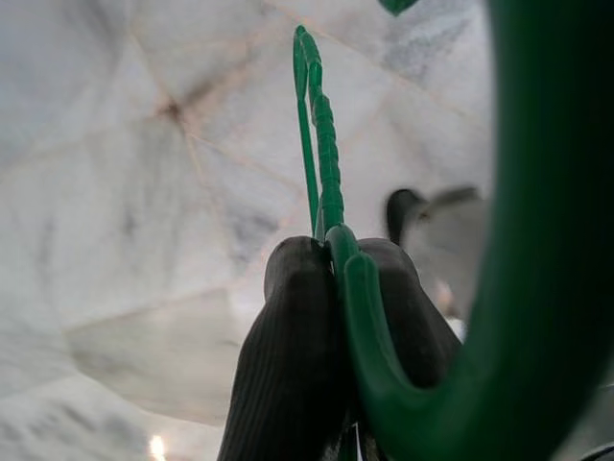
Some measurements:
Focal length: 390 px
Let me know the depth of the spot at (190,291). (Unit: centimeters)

68.9 cm.

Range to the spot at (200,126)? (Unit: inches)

24.8 in.

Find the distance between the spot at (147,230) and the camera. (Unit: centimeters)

67.5 cm.

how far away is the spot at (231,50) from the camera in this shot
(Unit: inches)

23.7 in.

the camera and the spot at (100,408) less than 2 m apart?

Yes.

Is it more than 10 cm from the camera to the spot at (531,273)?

No.

